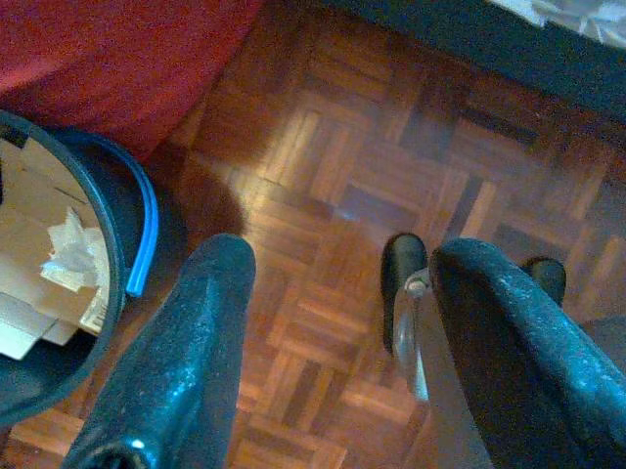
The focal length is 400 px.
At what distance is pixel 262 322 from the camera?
0.670 m

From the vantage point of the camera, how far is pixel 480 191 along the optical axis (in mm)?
630

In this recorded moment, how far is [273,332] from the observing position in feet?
2.196

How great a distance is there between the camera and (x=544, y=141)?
0.620 metres

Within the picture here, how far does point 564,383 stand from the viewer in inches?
2.20

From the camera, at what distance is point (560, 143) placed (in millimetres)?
619

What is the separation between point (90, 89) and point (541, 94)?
62.9cm

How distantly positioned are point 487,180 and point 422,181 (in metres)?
0.105

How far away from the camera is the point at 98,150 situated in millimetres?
431

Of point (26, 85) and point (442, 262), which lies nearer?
point (442, 262)

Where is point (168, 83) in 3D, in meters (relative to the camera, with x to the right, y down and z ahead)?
(-0.183, -0.192, 0.502)

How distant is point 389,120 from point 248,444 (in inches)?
23.64

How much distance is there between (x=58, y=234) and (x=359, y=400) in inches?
20.69

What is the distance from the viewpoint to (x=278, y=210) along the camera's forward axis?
2.141ft

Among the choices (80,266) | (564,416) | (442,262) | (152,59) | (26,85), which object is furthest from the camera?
(80,266)

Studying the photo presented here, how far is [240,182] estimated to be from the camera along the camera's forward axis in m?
0.652

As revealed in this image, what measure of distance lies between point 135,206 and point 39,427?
22.23 inches

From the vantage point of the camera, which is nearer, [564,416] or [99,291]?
[564,416]

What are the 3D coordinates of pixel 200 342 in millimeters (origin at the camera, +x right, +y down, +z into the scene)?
(-17, 17, 61)

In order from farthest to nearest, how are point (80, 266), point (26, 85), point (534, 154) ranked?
point (534, 154) → point (80, 266) → point (26, 85)

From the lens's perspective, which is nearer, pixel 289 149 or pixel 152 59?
pixel 152 59

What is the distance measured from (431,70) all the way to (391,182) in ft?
0.609

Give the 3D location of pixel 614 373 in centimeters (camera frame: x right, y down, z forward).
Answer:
(4.4, 2.0, 5.7)
